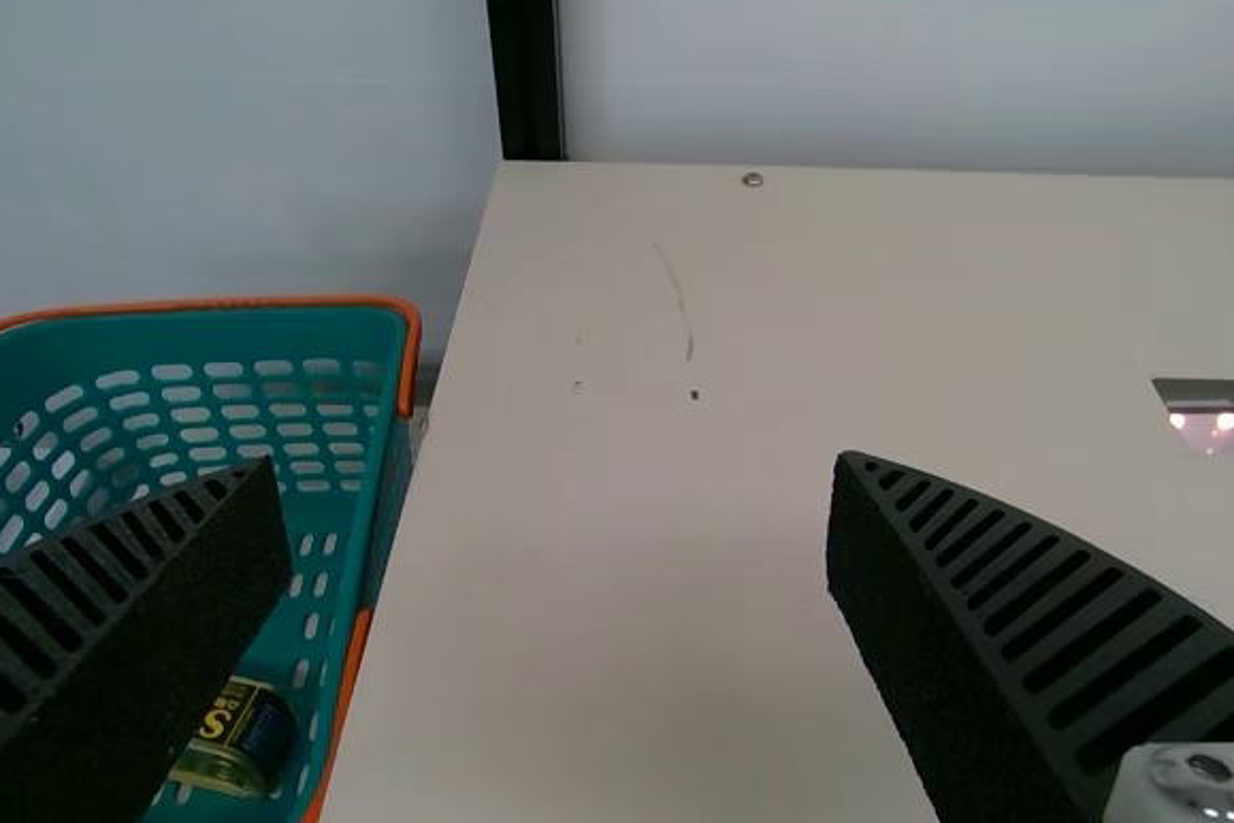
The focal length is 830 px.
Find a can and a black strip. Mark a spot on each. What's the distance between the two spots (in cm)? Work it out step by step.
Can: pixel (237, 749), depth ≈ 47.0 cm
Black strip: pixel (527, 3), depth ≈ 49.1 cm
Difference across the image ≈ 46.6 cm
Depth difference = 49.1 - 47.0 = 2.1 cm
Total distance = sqrt(difference across the image^2 + depth difference^2) = sqrt(46.6^2 + 2.1^2) = 46.6 cm
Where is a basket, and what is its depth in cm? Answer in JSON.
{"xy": [67, 412], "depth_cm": 53.8}
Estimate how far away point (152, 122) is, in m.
0.597
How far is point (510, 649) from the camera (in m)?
0.319
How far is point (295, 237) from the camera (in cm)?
66.5
